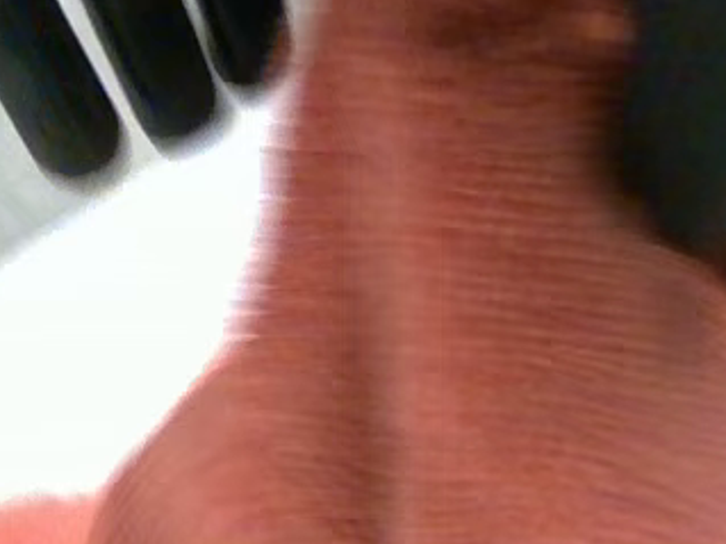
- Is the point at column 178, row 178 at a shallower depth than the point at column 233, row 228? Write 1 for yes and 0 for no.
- 0
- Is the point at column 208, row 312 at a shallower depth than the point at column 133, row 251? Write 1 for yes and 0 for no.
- 1
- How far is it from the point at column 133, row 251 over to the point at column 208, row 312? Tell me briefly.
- About 16.1 cm apart.
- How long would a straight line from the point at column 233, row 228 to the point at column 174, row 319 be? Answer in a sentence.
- I get 10.5 cm.
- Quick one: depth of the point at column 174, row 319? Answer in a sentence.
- The point at column 174, row 319 sits about 46.6 cm away.
